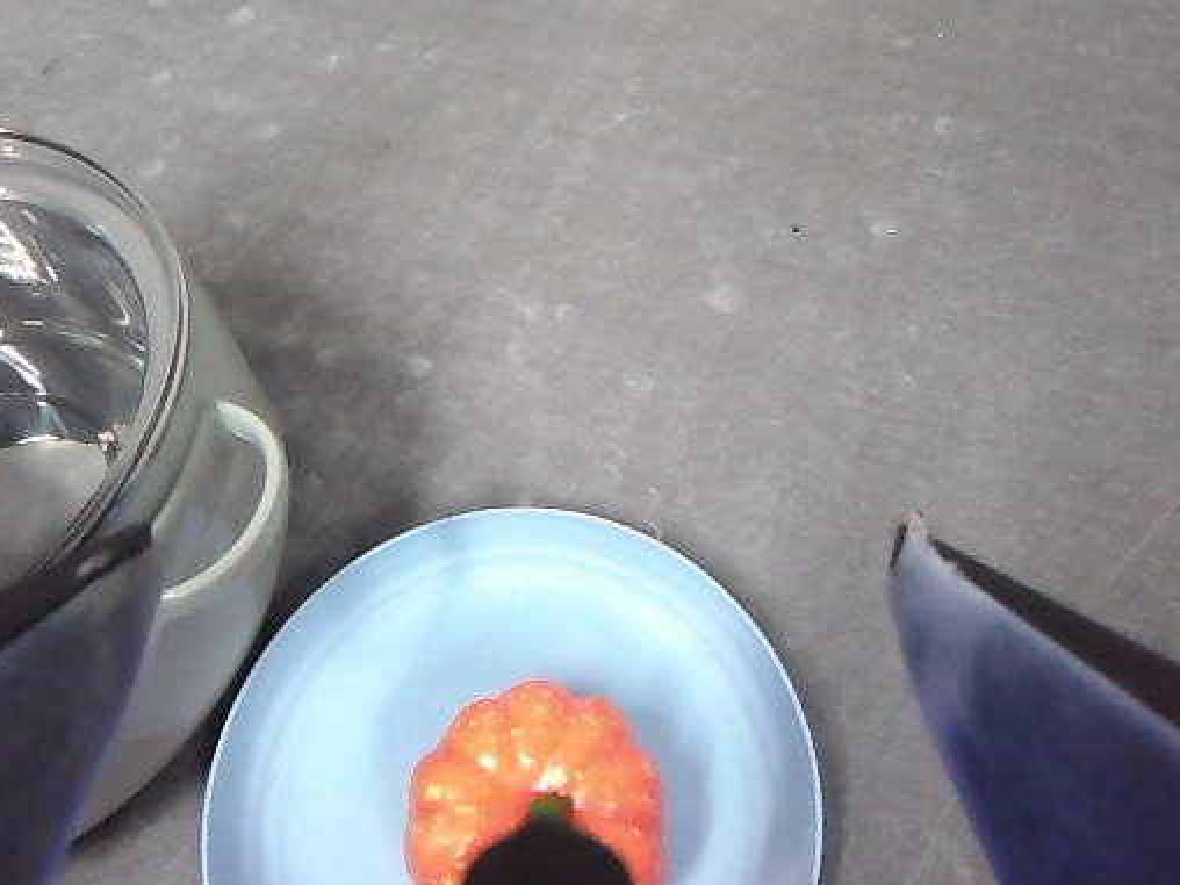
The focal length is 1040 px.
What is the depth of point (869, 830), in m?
0.35
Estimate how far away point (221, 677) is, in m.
0.36
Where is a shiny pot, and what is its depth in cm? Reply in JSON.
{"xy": [8, 386], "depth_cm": 42.8}
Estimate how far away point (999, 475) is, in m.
0.42
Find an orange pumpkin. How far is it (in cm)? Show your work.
Pixel: (535, 746)
Opposite edges: (413, 797), (659, 791)
Apparent span = sqrt((659 - 413)^2 + (797 - 791)^2) = 246 px
Real span: about 7.3 cm
Depth = focal length * real span / apparent span = 1040 * 7.3 / 246 = 30.9 cm
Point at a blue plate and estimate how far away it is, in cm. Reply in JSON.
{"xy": [477, 602], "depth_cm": 40.0}
